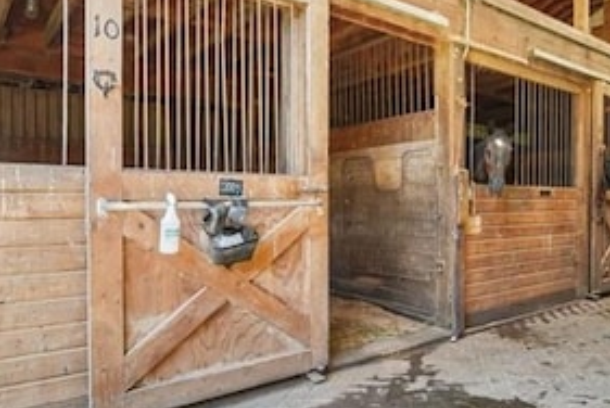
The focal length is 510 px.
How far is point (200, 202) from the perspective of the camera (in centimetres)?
300

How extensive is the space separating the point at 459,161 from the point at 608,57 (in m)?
2.95

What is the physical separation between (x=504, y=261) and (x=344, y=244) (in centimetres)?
171

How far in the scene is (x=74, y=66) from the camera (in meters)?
8.05

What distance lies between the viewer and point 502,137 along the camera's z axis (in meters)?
4.33

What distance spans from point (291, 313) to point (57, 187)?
145 cm

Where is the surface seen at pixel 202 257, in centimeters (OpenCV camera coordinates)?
(-51, 29, 303)

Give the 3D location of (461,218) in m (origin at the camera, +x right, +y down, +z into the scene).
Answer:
(1.34, 0.12, 4.10)

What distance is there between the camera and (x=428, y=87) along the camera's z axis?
4.68 metres

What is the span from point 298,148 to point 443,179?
1.40m

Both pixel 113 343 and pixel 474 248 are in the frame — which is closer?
pixel 113 343

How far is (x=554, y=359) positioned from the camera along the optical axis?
340 centimetres

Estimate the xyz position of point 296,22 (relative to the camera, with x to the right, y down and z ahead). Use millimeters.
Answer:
(-8, -1191, 3417)

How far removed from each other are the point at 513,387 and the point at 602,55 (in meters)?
4.28

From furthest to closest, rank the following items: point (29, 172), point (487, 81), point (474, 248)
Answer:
point (487, 81) → point (474, 248) → point (29, 172)

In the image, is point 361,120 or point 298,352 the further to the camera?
point 361,120

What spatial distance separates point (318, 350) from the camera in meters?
3.41

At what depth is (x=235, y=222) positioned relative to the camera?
9.83 feet

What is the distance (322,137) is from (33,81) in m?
6.22

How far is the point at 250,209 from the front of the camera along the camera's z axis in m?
3.20

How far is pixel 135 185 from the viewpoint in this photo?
9.36 ft

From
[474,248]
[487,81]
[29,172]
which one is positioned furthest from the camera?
[487,81]

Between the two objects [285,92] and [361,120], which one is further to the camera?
[361,120]
